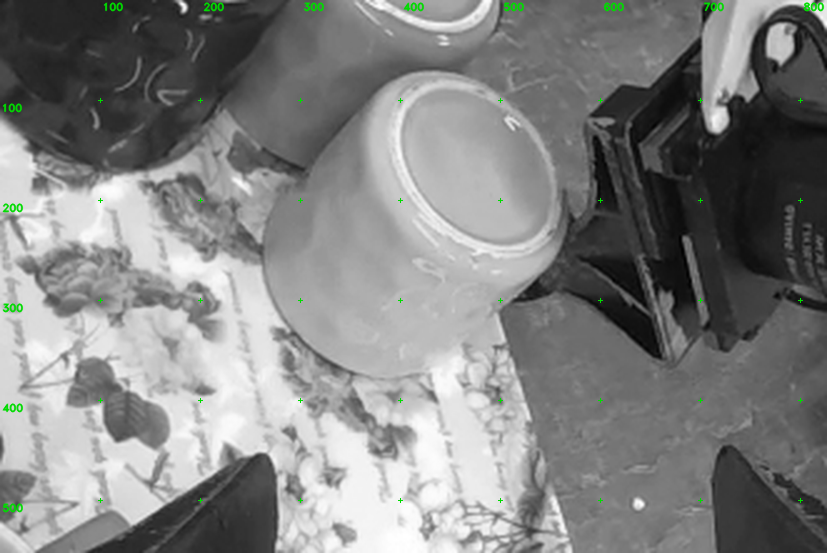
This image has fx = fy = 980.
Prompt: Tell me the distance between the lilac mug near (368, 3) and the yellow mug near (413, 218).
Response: 81 millimeters.

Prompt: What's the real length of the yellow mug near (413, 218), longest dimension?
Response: 112 millimeters.

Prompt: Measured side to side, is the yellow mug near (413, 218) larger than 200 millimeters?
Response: Nope.

